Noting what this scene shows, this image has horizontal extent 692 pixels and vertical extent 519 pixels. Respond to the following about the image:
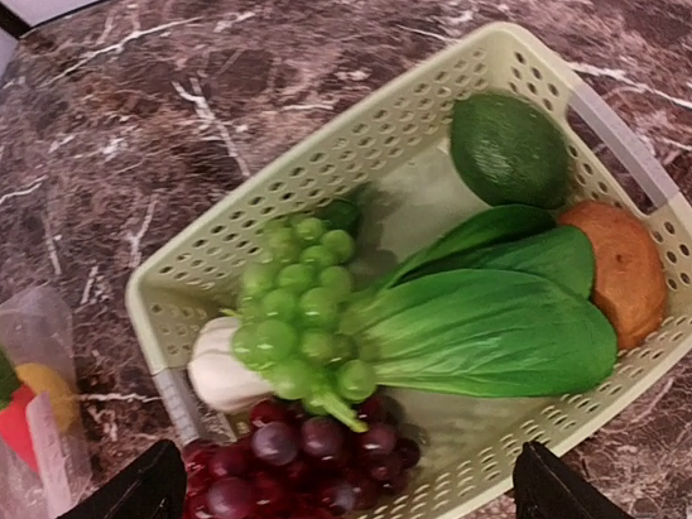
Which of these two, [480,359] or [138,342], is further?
[138,342]

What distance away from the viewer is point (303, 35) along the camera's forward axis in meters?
0.361

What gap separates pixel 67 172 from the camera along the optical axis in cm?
40.9

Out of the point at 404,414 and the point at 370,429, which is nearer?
the point at 370,429

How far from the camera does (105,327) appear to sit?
0.348m

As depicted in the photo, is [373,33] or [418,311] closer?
[418,311]

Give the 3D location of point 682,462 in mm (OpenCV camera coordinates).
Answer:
(229, 140, 211)

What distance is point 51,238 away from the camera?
0.395 m

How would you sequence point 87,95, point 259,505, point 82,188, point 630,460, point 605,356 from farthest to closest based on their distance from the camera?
point 87,95
point 82,188
point 630,460
point 605,356
point 259,505

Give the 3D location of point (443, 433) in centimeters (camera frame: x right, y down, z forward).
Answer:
(6.3, 11.2, 25.9)

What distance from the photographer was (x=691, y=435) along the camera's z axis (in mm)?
214

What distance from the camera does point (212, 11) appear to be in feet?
1.325

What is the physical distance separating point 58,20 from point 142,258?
49.9 centimetres

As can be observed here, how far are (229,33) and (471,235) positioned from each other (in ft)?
1.064

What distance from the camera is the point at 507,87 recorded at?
264mm

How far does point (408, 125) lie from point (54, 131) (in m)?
0.438

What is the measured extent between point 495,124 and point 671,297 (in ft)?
0.498

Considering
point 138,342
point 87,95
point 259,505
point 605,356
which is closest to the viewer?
point 259,505

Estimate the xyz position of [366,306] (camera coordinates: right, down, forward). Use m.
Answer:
(0.011, 0.024, 0.226)

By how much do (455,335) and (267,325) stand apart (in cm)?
9.1

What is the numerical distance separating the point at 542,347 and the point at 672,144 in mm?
209

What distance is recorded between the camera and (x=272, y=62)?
0.362m

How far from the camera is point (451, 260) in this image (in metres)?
0.235
